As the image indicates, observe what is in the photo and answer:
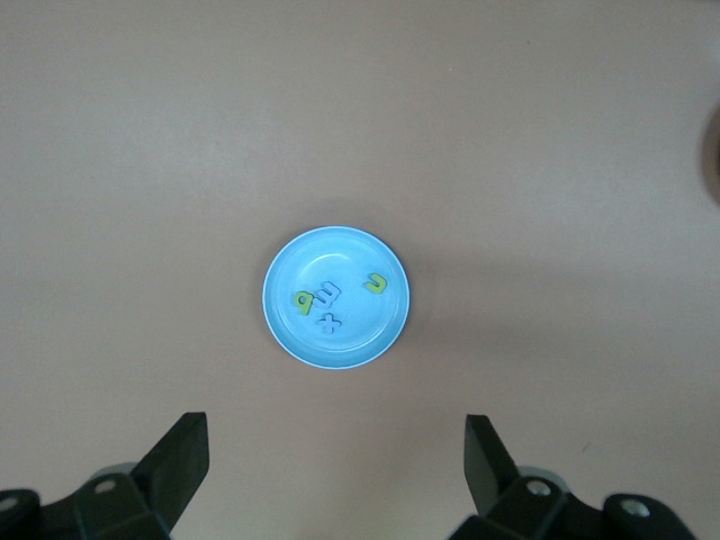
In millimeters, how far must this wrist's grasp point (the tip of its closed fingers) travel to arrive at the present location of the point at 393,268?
447

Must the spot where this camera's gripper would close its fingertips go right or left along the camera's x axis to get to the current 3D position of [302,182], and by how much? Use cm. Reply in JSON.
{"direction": "left", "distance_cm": 7.3}

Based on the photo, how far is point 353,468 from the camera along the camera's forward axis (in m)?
0.667

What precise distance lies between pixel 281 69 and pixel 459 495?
680 millimetres

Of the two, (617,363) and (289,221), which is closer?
(289,221)

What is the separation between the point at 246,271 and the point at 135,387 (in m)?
0.238

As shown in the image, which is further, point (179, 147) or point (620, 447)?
point (620, 447)

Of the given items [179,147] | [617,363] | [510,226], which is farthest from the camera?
[617,363]

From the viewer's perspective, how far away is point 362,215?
60.6cm

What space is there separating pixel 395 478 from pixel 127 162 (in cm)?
59.9

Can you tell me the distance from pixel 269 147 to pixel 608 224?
0.492 m

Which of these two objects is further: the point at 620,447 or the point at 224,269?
the point at 620,447

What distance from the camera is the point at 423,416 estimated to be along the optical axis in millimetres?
659

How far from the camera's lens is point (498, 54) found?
0.582m

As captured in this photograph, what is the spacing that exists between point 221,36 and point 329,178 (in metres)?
0.227

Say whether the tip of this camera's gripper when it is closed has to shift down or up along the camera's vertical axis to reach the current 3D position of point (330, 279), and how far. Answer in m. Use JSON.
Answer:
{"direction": "up", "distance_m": 0.056}

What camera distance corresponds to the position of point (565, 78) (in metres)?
0.591

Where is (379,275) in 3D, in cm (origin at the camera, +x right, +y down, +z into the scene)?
(2.3, 0.0, 61.3)

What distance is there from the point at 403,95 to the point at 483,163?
0.144 metres

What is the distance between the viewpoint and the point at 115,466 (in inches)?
25.40

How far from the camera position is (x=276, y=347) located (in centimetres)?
62.9

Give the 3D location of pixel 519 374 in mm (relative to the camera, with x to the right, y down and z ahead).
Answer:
(235, 150, 655)

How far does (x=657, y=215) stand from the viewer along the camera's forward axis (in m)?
0.629

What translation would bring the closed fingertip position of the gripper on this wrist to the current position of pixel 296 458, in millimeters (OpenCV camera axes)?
(-91, 216, 495)

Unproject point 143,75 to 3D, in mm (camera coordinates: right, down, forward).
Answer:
(-286, -259, 562)

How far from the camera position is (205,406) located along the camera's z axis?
0.638 m

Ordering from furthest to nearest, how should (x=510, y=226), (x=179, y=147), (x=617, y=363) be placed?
(x=617, y=363) > (x=510, y=226) > (x=179, y=147)
